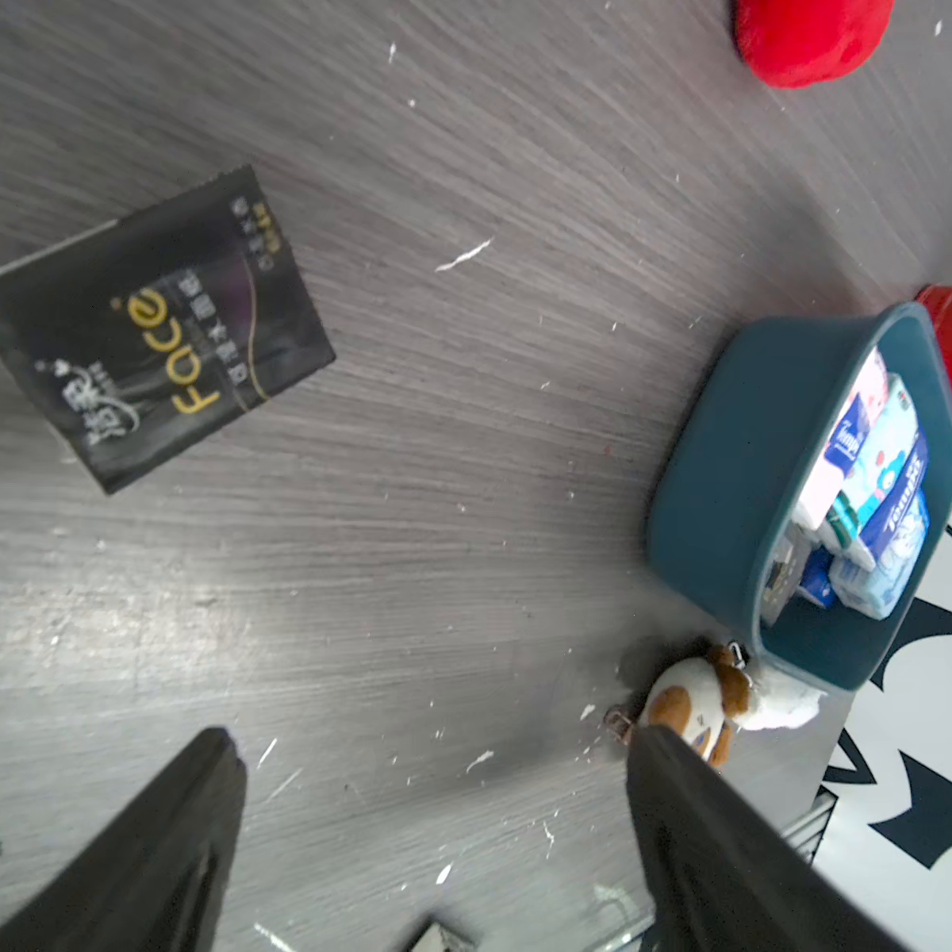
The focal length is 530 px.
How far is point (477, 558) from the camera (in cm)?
21.5
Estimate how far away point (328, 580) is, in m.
0.180
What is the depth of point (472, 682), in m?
0.234
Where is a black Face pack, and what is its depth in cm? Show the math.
Pixel: (143, 328)
Edge pixels: (25, 394), (294, 259)
Size in pixels = sqrt((294 - 25)^2 + (394 - 259)^2) = 301 px
Actual size: about 6.1 cm
Depth = focal length * actual size / size in pixels = 530 * 6.1 / 301 = 10.7 cm
